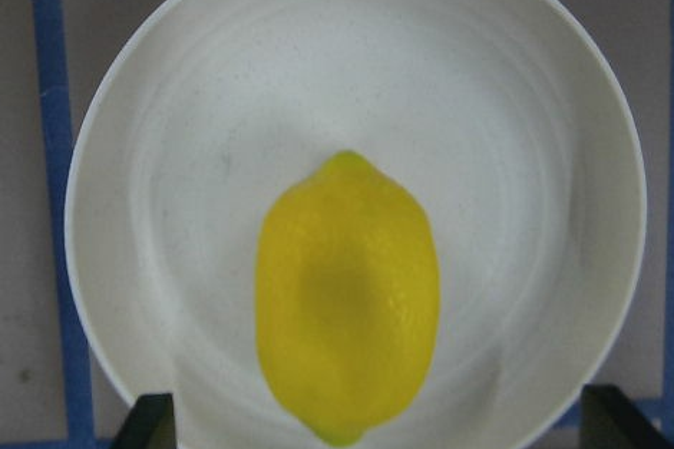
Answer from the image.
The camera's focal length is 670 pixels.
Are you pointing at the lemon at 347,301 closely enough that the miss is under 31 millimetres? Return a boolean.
true

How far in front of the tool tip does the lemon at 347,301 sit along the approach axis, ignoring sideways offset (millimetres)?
31 millimetres

